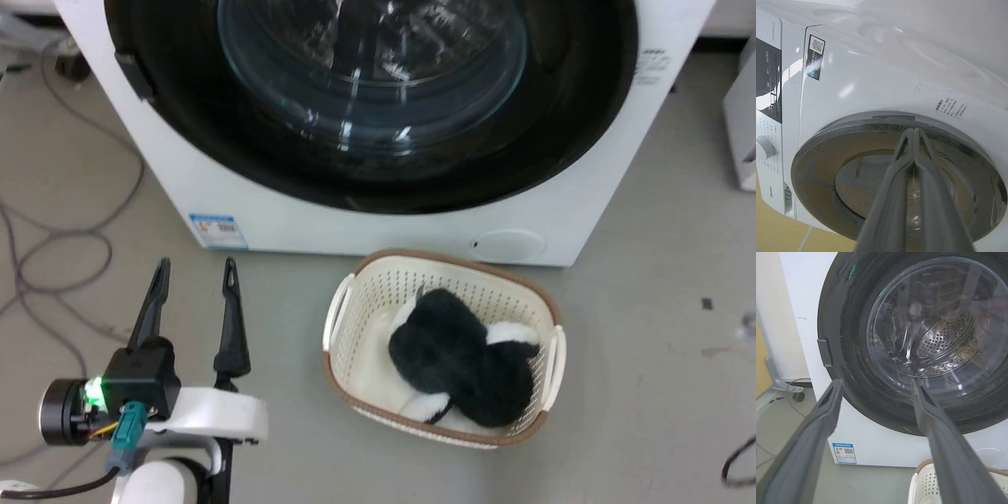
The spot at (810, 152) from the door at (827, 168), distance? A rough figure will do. approximately 7 cm
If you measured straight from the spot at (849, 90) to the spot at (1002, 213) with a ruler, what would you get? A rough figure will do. approximately 41 cm
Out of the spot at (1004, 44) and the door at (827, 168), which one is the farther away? the spot at (1004, 44)
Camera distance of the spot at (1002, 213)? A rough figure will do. approximately 33 cm
